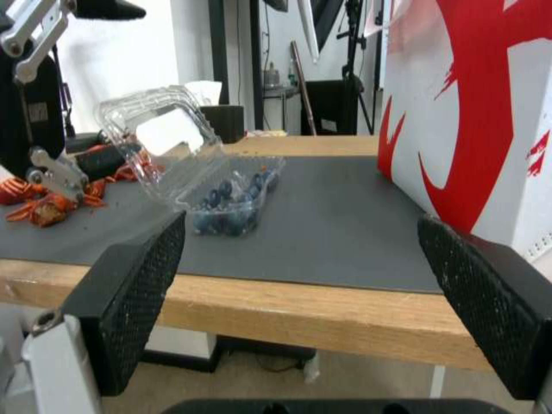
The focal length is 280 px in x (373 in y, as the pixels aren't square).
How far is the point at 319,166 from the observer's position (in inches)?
21.15

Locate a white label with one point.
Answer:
[167,133]

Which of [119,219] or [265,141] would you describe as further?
[265,141]

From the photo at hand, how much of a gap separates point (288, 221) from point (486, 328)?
0.835 ft

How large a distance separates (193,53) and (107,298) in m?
1.01

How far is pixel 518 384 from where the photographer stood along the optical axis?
2.84 inches

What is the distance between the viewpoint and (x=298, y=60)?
2.63 meters

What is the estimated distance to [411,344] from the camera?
0.611ft

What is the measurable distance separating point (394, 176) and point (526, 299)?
0.36 meters

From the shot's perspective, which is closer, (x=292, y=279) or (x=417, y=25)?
(x=292, y=279)

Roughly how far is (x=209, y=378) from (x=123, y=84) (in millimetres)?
889

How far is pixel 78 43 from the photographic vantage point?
0.89 m

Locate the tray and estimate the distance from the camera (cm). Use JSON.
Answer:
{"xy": [233, 202], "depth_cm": 31.1}

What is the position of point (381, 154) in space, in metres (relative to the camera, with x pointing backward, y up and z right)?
(-0.457, 0.064, 0.169)

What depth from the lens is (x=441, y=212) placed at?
0.29m

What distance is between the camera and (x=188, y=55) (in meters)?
0.93

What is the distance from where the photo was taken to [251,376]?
1.15 metres

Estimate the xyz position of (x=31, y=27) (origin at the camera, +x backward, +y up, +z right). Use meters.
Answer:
(-0.177, 0.086, -0.157)

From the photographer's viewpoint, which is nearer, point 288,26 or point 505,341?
point 505,341
